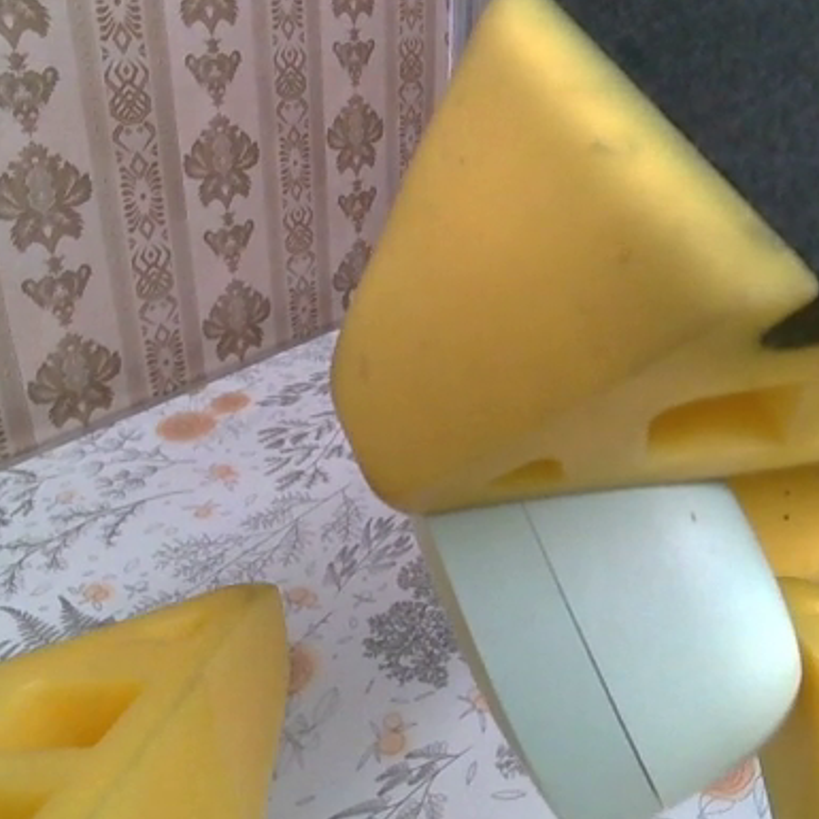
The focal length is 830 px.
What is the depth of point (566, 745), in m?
0.071
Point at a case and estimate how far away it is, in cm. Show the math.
Pixel: (628, 654)
Endpoints: (486, 690), (769, 567)
Size in pixels = √((769 - 486)² + (690 - 567)²) = 309 px
Physical size ≈ 2.8 cm
Distance = focal length · physical size / size in pixels = 830 · 2.8 / 309 = 7.5 cm
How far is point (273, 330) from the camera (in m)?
0.741
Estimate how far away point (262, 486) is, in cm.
53.3
